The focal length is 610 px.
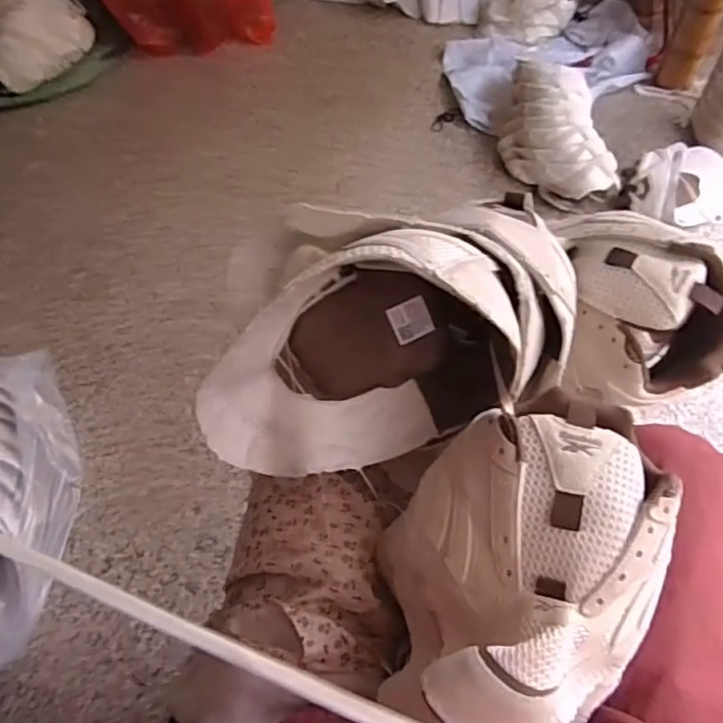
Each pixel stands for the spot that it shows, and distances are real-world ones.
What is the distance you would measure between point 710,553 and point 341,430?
26.9 centimetres

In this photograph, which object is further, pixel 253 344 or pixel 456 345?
pixel 456 345

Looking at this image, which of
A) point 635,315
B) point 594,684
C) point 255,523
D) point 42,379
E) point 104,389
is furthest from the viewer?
point 104,389

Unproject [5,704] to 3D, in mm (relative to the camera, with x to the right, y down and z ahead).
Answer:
(-438, 427, 743)

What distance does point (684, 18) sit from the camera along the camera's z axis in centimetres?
139.2

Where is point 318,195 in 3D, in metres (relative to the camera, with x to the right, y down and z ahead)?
(-0.081, -0.324, 1.246)

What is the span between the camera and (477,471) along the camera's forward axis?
0.334m

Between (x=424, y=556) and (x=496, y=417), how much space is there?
3.64 inches

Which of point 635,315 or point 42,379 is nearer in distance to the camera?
point 635,315

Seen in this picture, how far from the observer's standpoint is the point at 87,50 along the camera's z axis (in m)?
1.516

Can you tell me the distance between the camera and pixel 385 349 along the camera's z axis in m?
0.408

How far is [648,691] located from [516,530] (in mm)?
151

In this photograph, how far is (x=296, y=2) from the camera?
1707 millimetres

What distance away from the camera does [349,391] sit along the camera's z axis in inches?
16.08

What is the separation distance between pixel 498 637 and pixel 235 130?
1322mm

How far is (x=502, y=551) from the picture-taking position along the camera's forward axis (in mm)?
314

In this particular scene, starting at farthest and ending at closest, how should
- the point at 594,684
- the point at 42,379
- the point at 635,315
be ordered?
the point at 42,379 → the point at 635,315 → the point at 594,684

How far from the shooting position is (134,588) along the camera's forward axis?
82.7 cm

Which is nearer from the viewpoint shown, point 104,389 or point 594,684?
point 594,684

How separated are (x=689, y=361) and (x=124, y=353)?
2.916 feet

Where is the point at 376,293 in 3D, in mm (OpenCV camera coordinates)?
(11, -42, 401)

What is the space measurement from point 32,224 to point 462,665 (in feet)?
4.009

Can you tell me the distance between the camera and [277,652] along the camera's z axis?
37.2 cm
